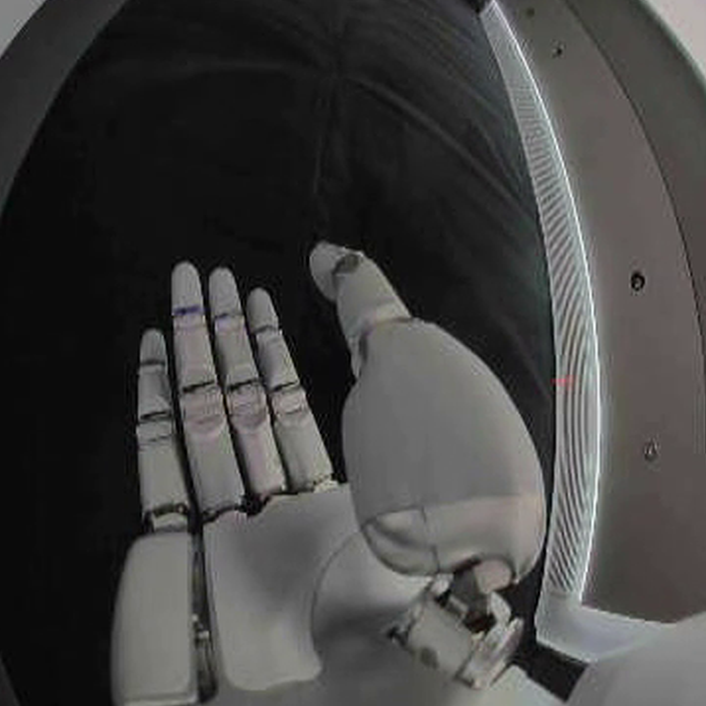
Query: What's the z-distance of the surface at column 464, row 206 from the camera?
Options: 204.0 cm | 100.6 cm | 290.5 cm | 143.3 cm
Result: 100.6 cm
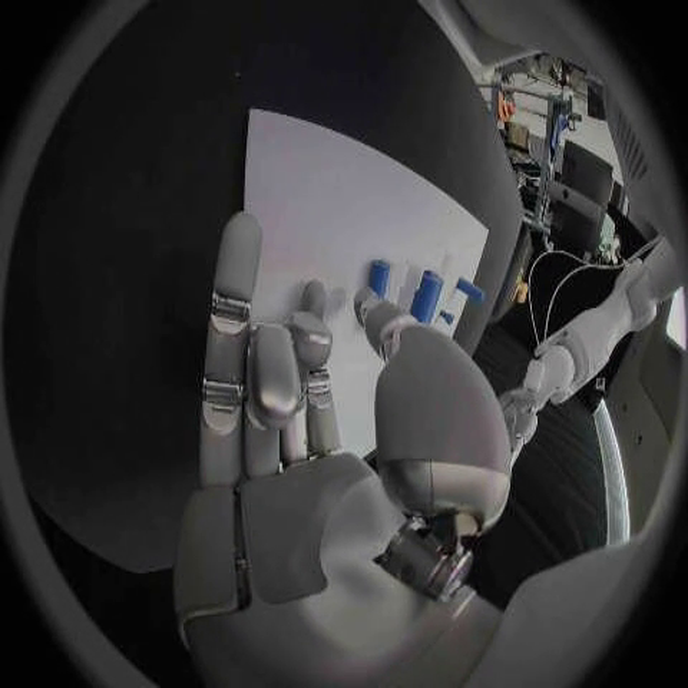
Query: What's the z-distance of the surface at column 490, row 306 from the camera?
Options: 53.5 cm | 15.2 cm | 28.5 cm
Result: 53.5 cm
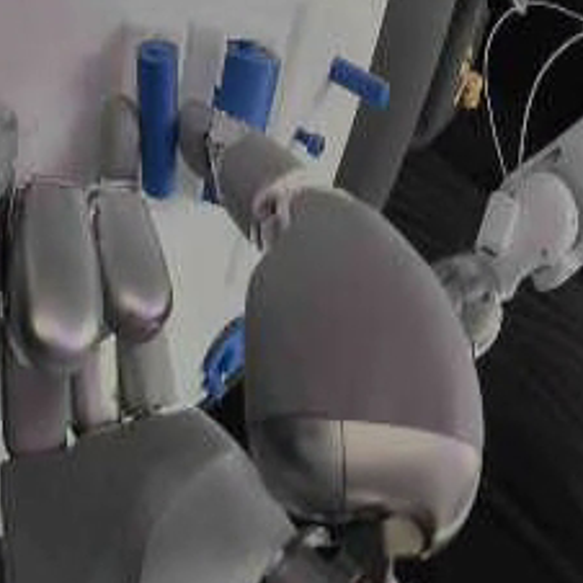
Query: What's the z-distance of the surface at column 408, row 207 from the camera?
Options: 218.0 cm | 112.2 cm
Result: 218.0 cm
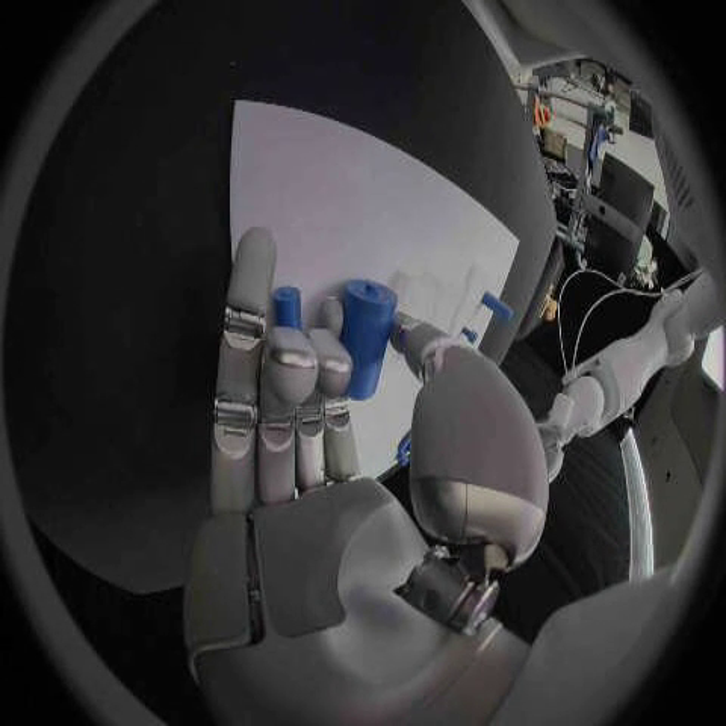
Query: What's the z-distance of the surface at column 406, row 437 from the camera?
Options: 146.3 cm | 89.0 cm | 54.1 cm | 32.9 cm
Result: 32.9 cm
